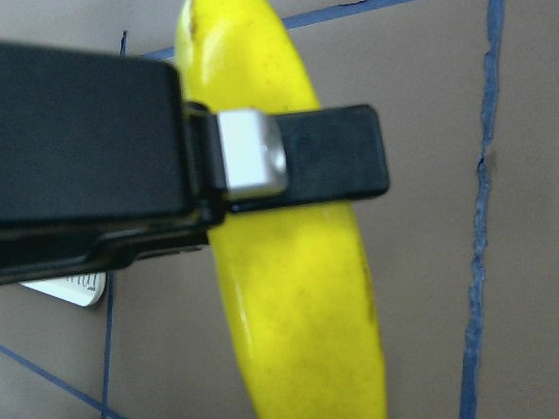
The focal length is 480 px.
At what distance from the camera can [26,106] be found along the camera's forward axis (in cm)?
6.9

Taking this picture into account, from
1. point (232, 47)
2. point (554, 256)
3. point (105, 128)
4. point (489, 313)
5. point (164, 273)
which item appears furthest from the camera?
point (164, 273)

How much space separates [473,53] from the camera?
29.9 cm

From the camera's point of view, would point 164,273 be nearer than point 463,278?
No

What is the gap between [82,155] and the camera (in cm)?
7.2

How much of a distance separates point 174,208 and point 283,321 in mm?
41

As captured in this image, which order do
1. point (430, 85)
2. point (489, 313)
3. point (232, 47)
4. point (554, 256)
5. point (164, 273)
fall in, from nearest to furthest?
point (232, 47) < point (554, 256) < point (489, 313) < point (430, 85) < point (164, 273)

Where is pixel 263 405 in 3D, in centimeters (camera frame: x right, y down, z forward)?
(-0.4, 4.4, 10.7)

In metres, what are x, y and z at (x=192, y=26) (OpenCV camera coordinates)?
(-0.020, -0.043, 0.111)

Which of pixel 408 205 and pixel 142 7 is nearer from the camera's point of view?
pixel 408 205

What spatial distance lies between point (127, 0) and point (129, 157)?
532 mm

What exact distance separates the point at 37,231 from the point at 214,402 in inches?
15.98

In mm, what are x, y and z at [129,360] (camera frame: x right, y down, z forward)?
(-163, 164, 518)

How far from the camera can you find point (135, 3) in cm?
52.5

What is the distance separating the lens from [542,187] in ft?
0.898

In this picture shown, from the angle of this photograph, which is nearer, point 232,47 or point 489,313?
point 232,47

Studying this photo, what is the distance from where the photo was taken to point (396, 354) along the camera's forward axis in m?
0.327

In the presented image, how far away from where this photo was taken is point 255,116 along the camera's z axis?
95 mm

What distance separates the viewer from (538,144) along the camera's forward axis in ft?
0.903

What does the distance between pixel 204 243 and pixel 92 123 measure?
5.0 cm

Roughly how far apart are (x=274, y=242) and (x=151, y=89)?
43 millimetres

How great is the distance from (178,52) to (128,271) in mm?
445

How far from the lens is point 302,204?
3.98 inches
